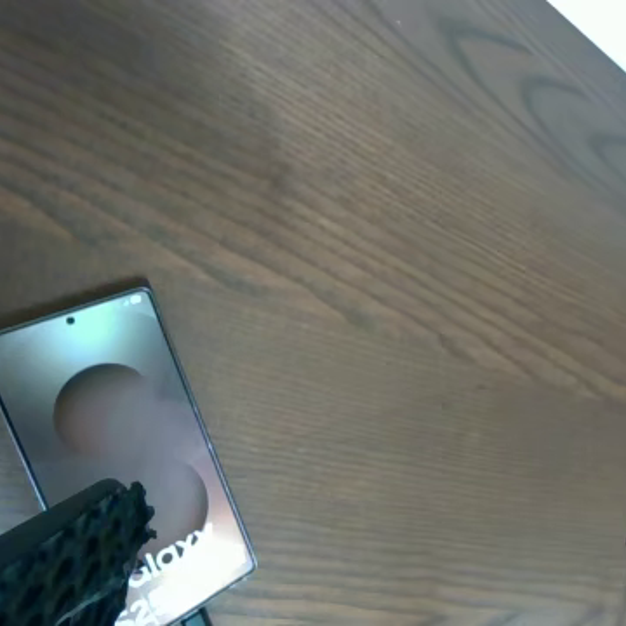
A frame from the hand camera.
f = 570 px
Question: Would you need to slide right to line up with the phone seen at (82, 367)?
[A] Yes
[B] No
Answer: [B] No

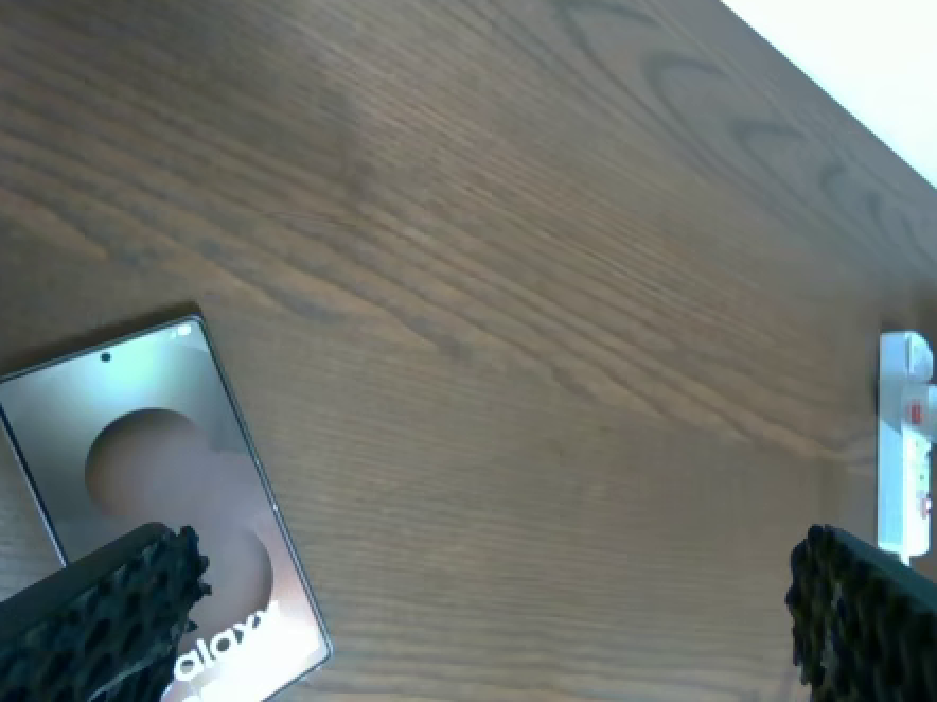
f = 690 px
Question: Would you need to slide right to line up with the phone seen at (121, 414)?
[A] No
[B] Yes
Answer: [A] No

